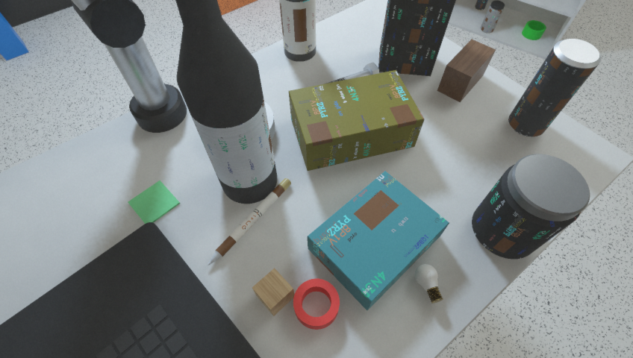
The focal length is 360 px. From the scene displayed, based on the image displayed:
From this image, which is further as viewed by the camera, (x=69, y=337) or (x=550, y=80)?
(x=550, y=80)

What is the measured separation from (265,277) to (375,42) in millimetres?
470

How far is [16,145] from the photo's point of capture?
4.792ft

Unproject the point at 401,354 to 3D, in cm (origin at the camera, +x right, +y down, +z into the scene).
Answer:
(8.9, 18.3, 37.5)

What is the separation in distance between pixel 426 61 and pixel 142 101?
0.434 meters

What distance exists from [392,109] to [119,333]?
41.3 centimetres

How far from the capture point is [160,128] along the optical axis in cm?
52.9

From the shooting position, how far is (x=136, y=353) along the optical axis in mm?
366

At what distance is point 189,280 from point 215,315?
0.050 m

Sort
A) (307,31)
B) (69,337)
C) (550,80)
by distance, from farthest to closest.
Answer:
(307,31) > (550,80) > (69,337)

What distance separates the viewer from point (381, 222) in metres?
0.415

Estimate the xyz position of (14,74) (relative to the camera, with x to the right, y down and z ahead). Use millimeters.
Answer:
(-1411, -487, 1688)

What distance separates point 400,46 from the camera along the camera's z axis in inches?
22.20

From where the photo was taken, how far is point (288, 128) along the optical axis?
54.4 cm

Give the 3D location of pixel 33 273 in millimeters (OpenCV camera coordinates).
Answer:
(-333, 111, 424)

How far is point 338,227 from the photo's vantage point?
412 mm

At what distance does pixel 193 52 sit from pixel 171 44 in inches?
68.10

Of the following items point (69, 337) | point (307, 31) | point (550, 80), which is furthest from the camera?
point (307, 31)

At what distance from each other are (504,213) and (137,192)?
44.9 cm

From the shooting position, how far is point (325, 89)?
1.650ft

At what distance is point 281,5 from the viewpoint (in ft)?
1.815

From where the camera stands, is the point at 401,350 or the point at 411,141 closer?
the point at 401,350
